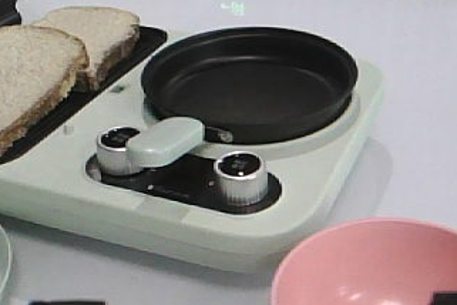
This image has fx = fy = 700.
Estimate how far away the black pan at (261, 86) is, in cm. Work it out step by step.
Real size ≈ 15.7 cm
Edges: (143, 85), (353, 85)
Size in the image = 353 - 143 = 210 px
Depth = focal length * real size / size in the image = 700 * 15.7 / 210 = 52.3 cm
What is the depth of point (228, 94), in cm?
55.0
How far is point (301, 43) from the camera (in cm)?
58.6
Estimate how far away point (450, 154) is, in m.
0.572
